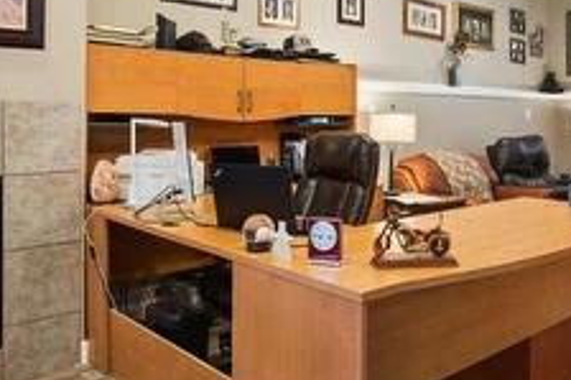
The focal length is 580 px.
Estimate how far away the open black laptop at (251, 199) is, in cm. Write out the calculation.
Opposite edges: (213, 197), (292, 197)
Real size ≈ 28.3 cm
Apparent size = 292 - 213 = 79 px
Distance = focal length * real size / apparent size = 580 * 28.3 / 79 = 207.8 cm
